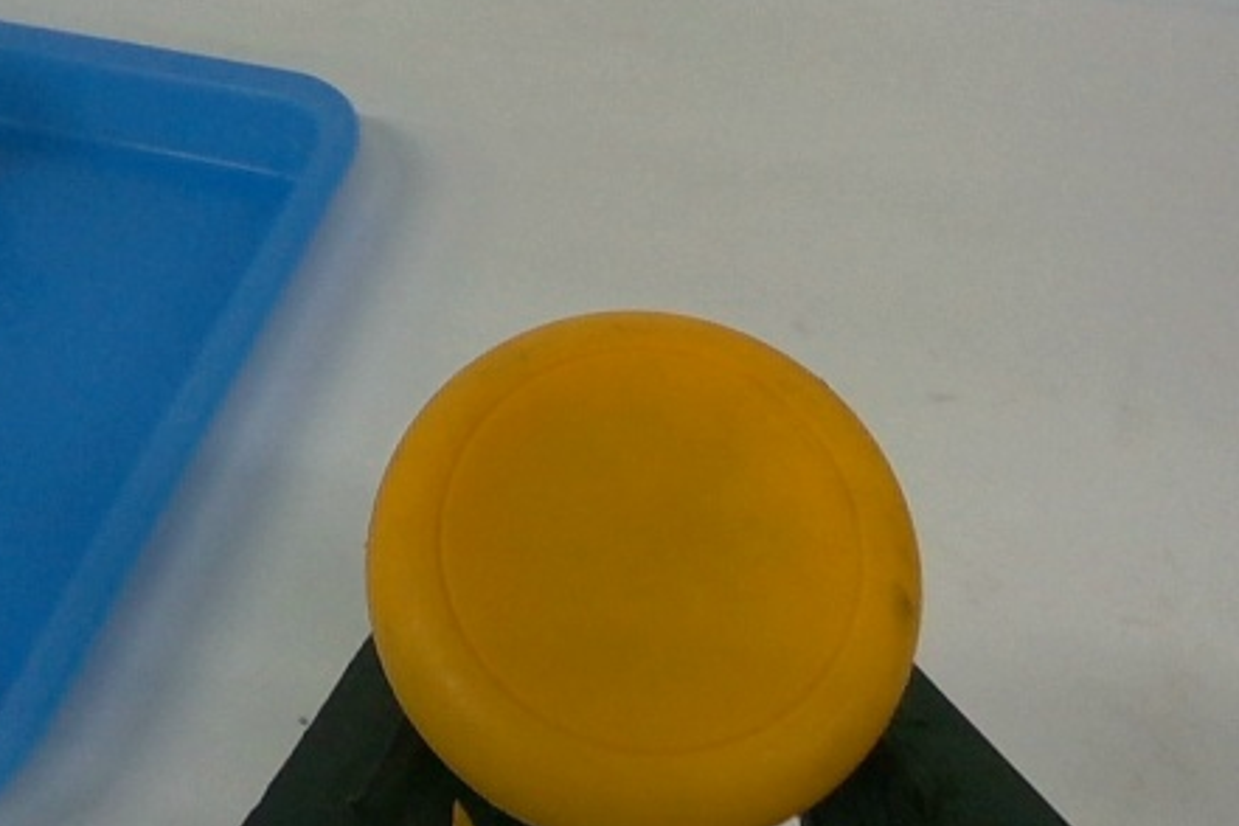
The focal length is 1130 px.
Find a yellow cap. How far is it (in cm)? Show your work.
Location: (644, 577)
Edge pixels: (369, 581), (917, 581)
Apparent size = 917 − 369 = 548 px
Physical size ≈ 3.6 cm
Depth = focal length × physical size ÷ apparent size = 1130 × 3.6 ÷ 548 = 7.4 cm
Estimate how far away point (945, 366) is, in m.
0.34
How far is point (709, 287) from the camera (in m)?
0.36
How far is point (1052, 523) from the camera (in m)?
0.31
